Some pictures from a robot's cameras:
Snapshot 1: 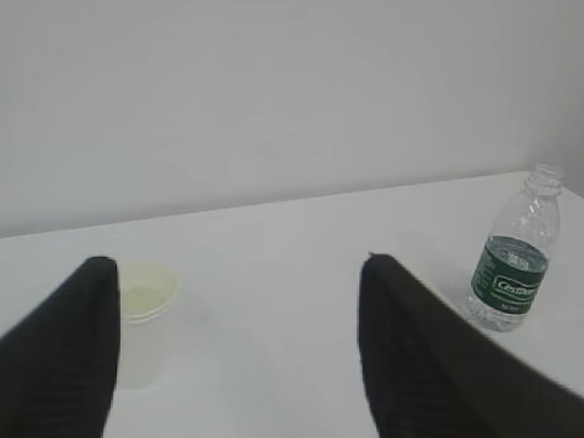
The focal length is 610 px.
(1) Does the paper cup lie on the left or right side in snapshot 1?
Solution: Left
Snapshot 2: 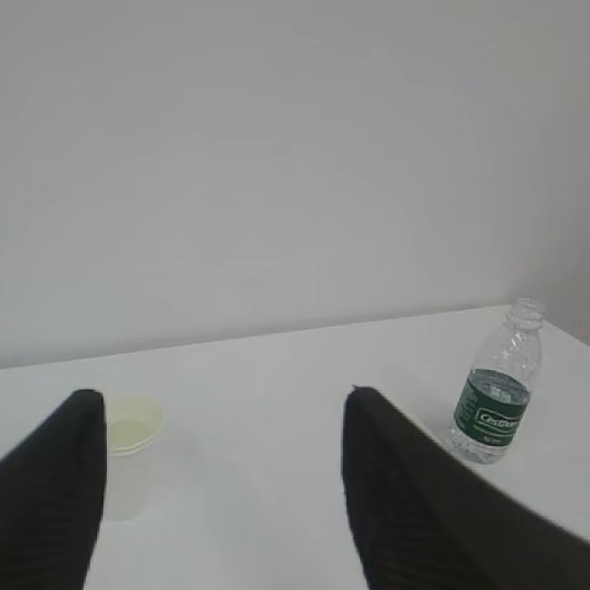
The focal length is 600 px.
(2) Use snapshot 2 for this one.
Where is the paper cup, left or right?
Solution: Left
